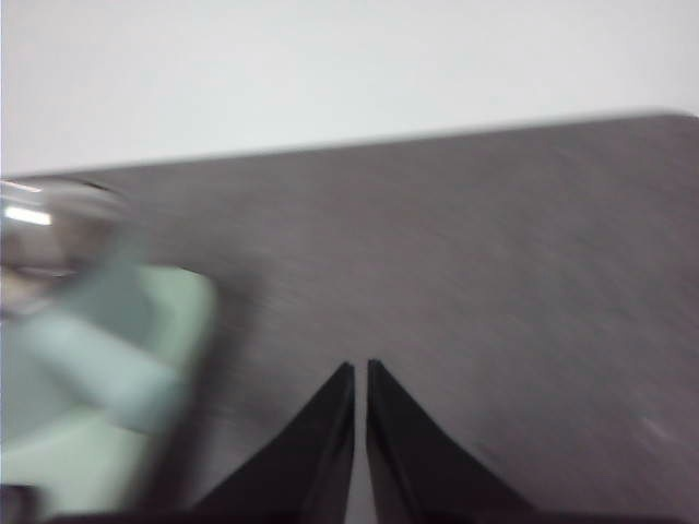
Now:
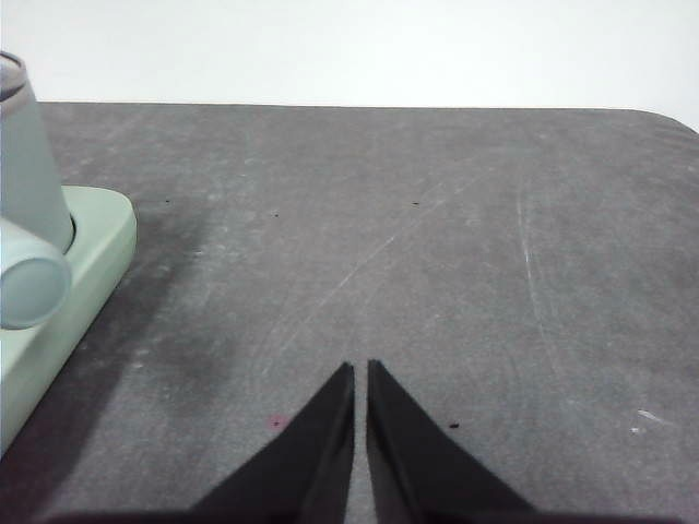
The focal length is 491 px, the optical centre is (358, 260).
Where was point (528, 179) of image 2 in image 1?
[546, 198]
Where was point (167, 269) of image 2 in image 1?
[239, 324]
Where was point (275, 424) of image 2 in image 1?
hidden
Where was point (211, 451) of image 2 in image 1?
hidden
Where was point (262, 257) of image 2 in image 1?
[315, 305]
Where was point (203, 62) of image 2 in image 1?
[243, 117]
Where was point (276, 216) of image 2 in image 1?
[323, 263]
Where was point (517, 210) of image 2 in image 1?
[536, 233]
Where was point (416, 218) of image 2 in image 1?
[444, 252]
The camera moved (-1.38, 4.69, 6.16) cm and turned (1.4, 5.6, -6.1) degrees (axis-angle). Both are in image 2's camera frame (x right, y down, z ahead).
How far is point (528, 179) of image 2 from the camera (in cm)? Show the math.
Same point in image 1: (546, 198)
Lens distortion: small
With the camera's turn undone = (546, 198) rotated by (-1.4, -5.6, 6.1) degrees = (497, 229)
Disparity in y = 229 − 179 = 50 px
Pixels from centre = 229 − 260 = -31 px
Depth = (focal length × move down − pixels from centre × move ahead) ÷ disparity = (491 × 4.69 − (-31) × 6.16) ÷ 50 = (2302.79 − (-190.96)) ÷ 50 = 2493.75 ÷ 50 = 49.9 cm
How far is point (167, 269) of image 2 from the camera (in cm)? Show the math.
Same point in image 1: (239, 324)
Lens distortion: small
With the camera's turn undone = (239, 324) rotated by (-1.4, -5.6, 6.1) degrees = (179, 322)
Disparity in y = 322 − 269 = 53 px
Pixels from centre = 322 − 260 = 62 px
Depth = (focal length × move down − pixels from centre × move ahead) ÷ disparity = (491 × 4.69 − 62 × 6.16) ÷ 53 = (2302.79 − 381.92) ÷ 53 = 1920.87 ÷ 53 = 36.2 cm
